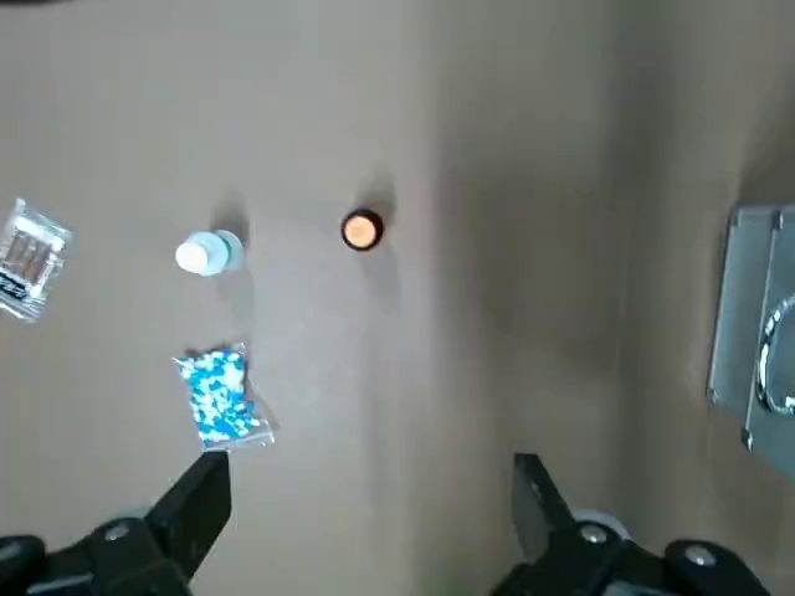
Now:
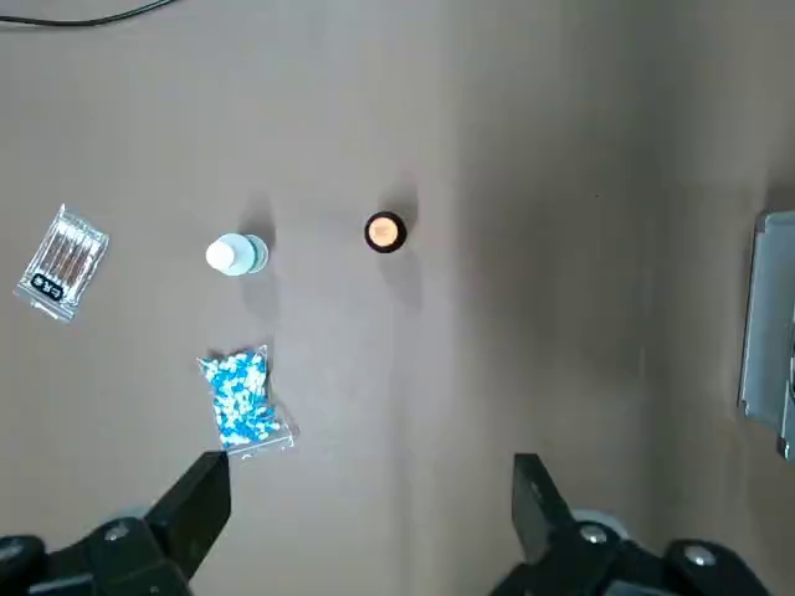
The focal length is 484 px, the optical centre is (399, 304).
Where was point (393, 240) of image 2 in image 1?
[370, 239]
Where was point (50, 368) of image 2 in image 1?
[17, 369]
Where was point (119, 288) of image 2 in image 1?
[87, 287]
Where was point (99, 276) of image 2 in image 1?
[65, 274]
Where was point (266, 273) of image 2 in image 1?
[240, 271]
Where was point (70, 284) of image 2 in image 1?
[33, 283]
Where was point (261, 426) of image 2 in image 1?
[240, 423]
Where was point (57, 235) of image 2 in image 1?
[17, 231]
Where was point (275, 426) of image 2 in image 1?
[254, 422]
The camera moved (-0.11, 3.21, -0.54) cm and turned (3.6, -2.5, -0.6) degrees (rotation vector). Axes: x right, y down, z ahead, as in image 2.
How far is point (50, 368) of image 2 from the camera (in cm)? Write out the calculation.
Same point in image 1: (17, 369)
Lens distortion: small
Without the rotation = (17, 369) rotated by (-3.6, 2.5, 0.6) degrees = (46, 394)
Disparity in y = 394 - 368 = 26 px
Pixels from centre = 394 - 304 = 90 px
Depth = (focal length · move down - pixels from centre · move ahead) / disparity = (484 · 3.21 - 90 · (-0.54)) / 26 = (1553.64 - (-48.6)) / 26 = 1602.24 / 26 = 61.6 cm
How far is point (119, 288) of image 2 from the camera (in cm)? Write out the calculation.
Same point in image 1: (87, 287)
Lens distortion: small
Without the rotation = (87, 287) rotated by (-3.6, 2.5, 0.6) degrees = (116, 314)
Disparity in y = 314 - 288 = 26 px
Pixels from centre = 314 - 304 = 10 px
Depth = (focal length · move down - pixels from centre · move ahead) / disparity = (484 · 3.21 - 10 · (-0.54)) / 26 = (1553.64 - (-5.4)) / 26 = 1559.04 / 26 = 60.0 cm
